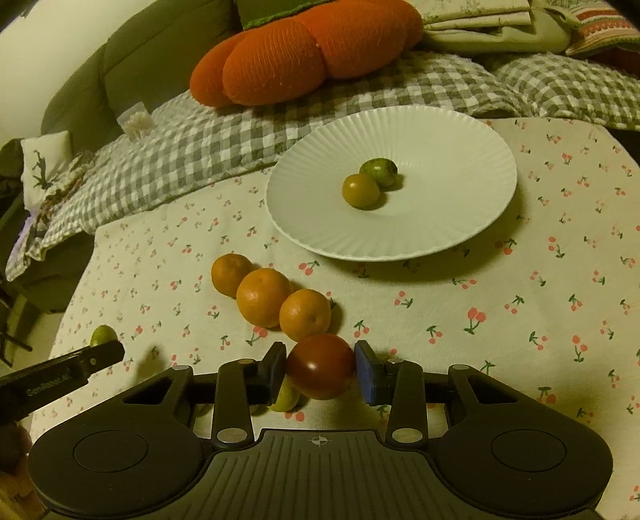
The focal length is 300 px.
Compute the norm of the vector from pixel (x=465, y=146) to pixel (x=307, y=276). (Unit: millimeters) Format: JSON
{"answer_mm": 185}
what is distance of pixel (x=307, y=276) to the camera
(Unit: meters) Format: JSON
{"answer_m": 0.233}
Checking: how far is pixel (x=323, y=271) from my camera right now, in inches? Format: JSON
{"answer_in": 9.1}
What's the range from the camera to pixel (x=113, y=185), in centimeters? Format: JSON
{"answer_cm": 41.7}
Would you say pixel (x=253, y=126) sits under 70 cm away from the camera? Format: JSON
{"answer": true}
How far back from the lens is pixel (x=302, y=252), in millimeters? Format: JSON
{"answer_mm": 249}
